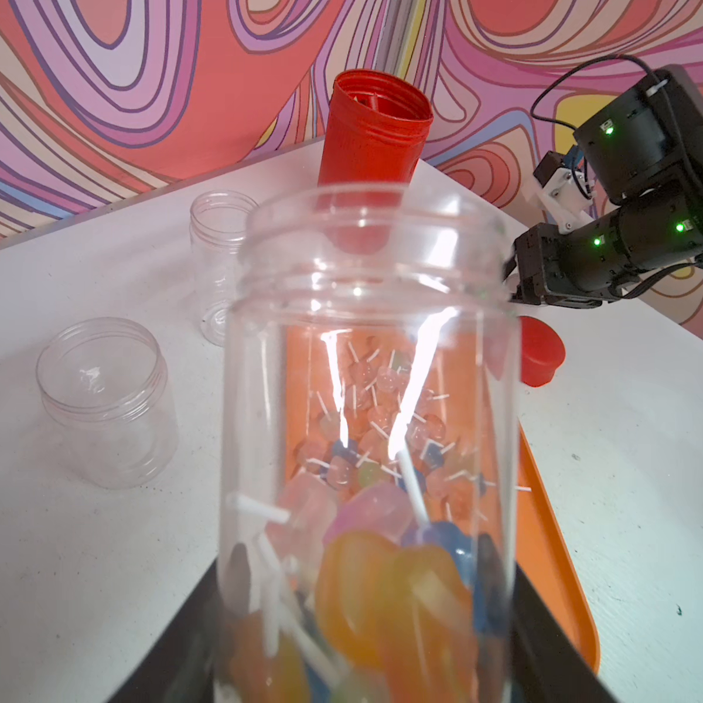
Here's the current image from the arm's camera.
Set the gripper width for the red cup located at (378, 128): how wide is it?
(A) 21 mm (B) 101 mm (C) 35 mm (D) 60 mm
B
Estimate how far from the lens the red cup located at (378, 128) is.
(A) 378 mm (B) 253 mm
A
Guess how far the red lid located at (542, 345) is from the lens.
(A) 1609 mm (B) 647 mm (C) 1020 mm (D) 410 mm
D
